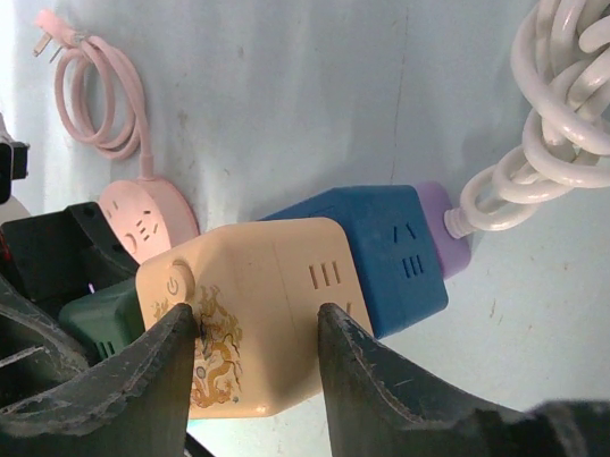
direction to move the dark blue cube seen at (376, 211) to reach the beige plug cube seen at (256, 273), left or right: left
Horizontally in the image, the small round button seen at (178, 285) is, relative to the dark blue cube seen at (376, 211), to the left.
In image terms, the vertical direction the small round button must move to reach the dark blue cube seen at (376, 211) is up.
